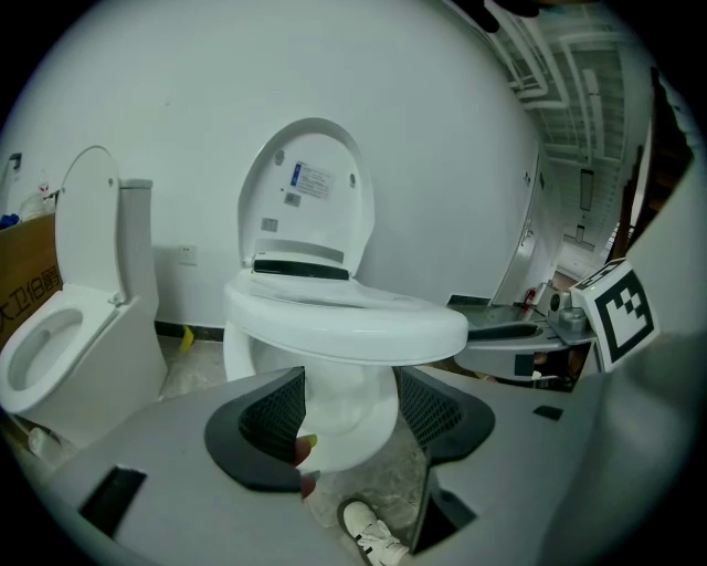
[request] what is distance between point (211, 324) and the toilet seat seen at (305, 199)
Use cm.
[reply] 71.2 centimeters
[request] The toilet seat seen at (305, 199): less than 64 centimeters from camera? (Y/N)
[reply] Y.
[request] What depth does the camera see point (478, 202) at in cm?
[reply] Approximately 93.7 centimeters.
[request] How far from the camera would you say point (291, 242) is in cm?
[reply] Roughly 51.4 centimeters from the viewpoint.
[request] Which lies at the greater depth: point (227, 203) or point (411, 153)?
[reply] Point (411, 153) is farther.
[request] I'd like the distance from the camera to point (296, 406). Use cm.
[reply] Looks like 7.5 centimeters.
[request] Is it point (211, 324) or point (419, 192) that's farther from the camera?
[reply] Farther: point (419, 192)
